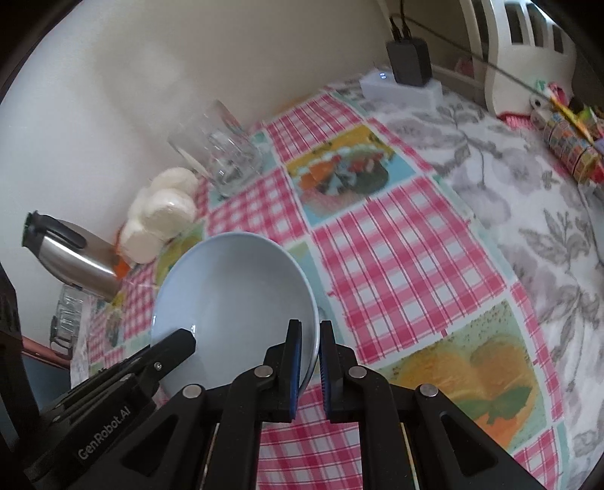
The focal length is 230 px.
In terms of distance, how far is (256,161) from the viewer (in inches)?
10.79

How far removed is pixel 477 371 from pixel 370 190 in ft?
0.58

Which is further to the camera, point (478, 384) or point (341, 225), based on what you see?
point (341, 225)

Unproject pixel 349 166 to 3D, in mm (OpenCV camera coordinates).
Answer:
(46, -104, 225)

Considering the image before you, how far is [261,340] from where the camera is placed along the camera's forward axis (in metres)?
0.14

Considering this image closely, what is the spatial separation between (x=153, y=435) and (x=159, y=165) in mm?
525

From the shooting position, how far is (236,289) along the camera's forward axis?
15.2cm

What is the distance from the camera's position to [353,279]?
0.582 ft

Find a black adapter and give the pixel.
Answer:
(406,75)

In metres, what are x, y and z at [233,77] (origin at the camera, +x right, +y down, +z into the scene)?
(-0.134, -0.350, 0.310)

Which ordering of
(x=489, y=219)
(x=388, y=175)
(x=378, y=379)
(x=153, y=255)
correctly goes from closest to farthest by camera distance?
(x=378, y=379), (x=489, y=219), (x=388, y=175), (x=153, y=255)

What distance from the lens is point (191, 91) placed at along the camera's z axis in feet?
0.99

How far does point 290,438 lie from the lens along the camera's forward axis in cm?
14.5

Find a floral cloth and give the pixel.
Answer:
(529, 211)

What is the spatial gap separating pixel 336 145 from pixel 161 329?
10.14 inches

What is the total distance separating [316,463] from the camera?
0.421ft

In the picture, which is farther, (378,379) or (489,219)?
(489,219)

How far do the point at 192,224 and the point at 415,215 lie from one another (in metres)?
0.29

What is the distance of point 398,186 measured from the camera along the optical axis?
7.52 inches
